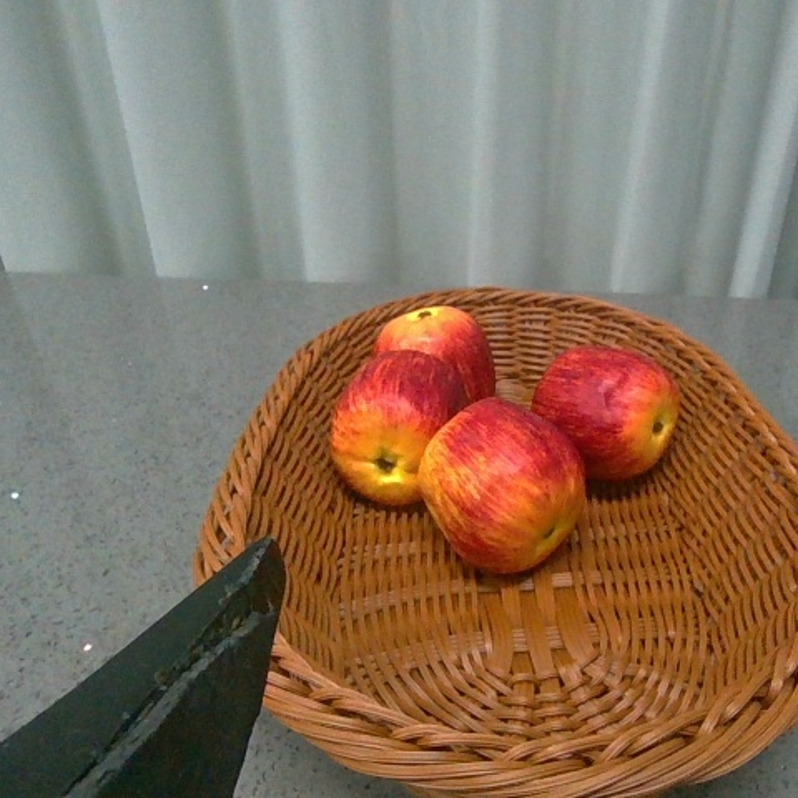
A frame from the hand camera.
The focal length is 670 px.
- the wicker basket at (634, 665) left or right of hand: right
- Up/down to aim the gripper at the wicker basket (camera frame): down
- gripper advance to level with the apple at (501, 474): 5.3 inches
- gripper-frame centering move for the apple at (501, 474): left 0.2 inches / down 3.3 inches
